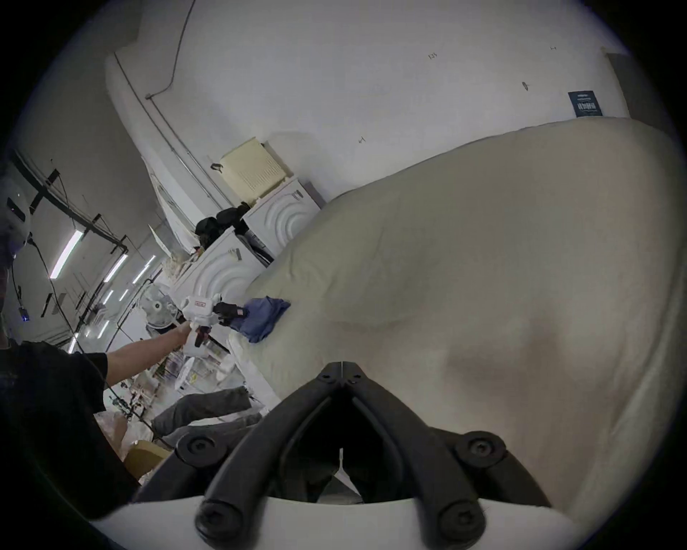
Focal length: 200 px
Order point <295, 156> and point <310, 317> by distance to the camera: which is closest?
point <310, 317>
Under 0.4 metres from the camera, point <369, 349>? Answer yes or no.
yes
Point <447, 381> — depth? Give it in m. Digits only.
0.177
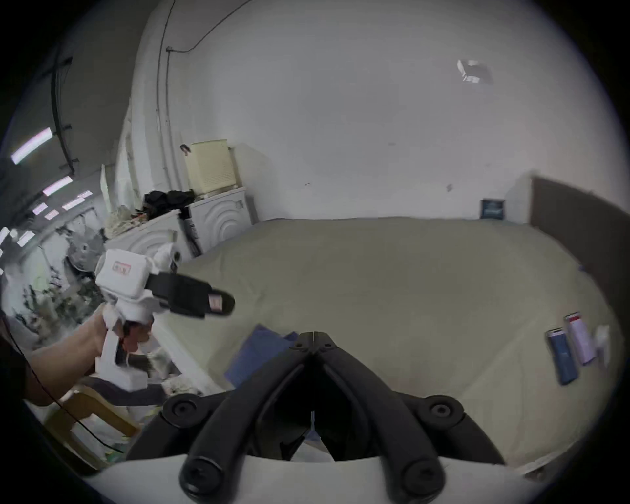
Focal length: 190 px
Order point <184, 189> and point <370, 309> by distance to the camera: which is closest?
point <370, 309>
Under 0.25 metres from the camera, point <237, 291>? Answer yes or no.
no
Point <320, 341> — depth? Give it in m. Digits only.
0.095
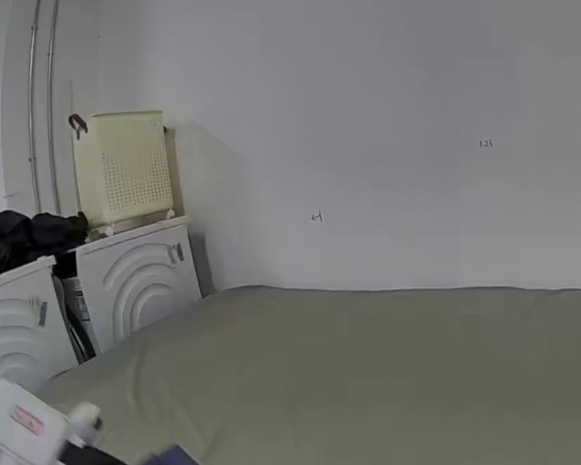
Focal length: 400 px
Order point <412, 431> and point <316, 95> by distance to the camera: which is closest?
point <412, 431>
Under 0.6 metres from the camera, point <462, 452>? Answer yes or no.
yes
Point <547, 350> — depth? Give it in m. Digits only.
0.623
